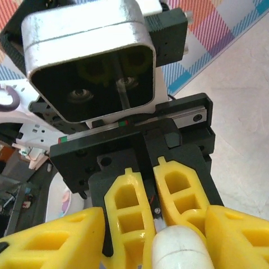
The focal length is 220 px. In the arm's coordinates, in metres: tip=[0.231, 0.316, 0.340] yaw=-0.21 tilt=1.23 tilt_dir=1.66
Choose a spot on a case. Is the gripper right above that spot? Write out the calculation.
Case: pixel (178, 249)
Spot straight below the gripper: (157, 219)
Offset right in the picture ≈ 0.015 m
Offset up in the picture ≈ -0.014 m
Picture right, in the arm's axes = (cos(yaw), sin(yaw)) = (cos(-0.21), sin(-0.21)) = (0.978, -0.208)
Picture up, in the arm's axes = (-sin(yaw), cos(yaw)) = (0.208, 0.978)
Move = offset right × picture right + offset up × picture up = 0.015 × (0.978, -0.208) + (-0.014) × (0.208, 0.978) = (0.012, -0.017) m
New position = tip + move = (0.231, 0.316) + (0.012, -0.017) = (0.243, 0.299) m
Length of the move = √(0.012² + (-0.017)²) = 0.021 m
Lined up (within 0.02 m)? 0.021 ≥ 0.02, so no
